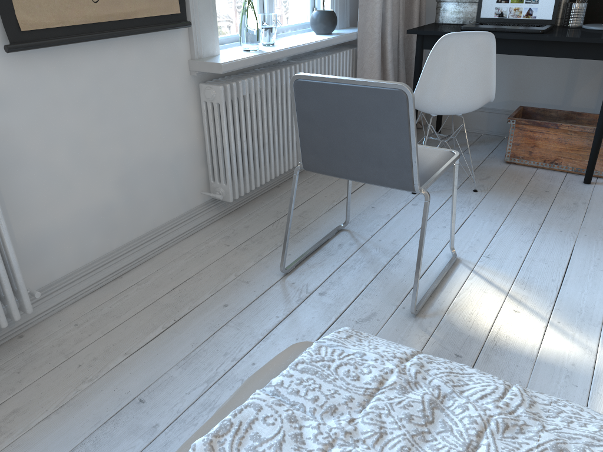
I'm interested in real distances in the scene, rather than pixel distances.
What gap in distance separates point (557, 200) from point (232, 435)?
2.54m

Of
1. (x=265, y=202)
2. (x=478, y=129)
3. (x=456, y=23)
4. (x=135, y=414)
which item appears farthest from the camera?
(x=478, y=129)

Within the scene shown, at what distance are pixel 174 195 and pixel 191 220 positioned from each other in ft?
0.52

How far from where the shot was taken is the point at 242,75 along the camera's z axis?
2423 mm

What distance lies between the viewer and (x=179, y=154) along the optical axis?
2.31 meters

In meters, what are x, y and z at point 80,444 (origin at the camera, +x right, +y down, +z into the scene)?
(-0.58, 0.54, 1.36)

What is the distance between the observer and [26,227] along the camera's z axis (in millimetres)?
1774

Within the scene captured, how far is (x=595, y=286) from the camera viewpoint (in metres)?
1.98

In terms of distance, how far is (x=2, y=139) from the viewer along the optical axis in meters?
1.64

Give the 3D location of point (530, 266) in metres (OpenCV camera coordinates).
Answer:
(0.93, 0.12, 2.12)

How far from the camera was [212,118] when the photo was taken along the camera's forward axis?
2335 millimetres

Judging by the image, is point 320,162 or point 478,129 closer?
point 320,162

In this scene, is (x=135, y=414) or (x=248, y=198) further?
(x=248, y=198)

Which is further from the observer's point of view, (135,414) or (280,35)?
(280,35)

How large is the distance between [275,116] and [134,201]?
2.81ft

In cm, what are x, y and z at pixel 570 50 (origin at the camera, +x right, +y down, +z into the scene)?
(138, -95, 269)

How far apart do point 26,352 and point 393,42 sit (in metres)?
2.71

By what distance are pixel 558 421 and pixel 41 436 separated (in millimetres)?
1286

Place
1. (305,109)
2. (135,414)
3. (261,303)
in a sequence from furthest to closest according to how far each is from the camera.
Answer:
(261,303) → (305,109) → (135,414)

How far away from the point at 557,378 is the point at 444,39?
158 cm

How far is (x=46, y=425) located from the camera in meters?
1.42

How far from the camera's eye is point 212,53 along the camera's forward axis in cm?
232

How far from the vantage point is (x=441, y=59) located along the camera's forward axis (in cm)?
246
